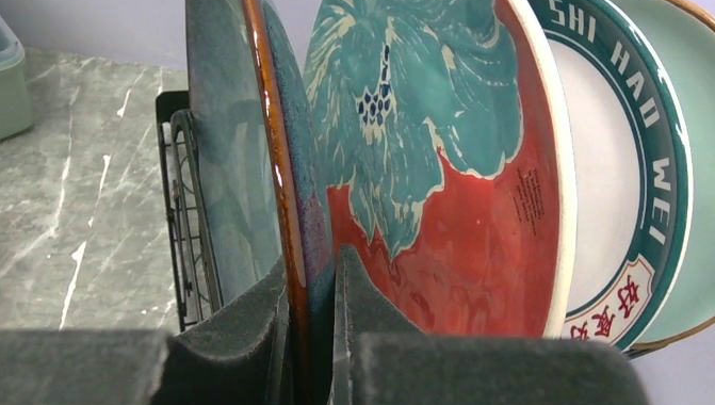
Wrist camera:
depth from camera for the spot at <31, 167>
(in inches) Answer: approximately 19.1in
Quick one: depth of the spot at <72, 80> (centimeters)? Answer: approximately 56.2cm
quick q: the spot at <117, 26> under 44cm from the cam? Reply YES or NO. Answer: NO
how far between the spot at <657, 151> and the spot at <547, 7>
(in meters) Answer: approximately 0.087m
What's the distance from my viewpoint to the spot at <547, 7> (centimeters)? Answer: approximately 21.9cm
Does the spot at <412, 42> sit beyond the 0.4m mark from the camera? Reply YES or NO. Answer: NO
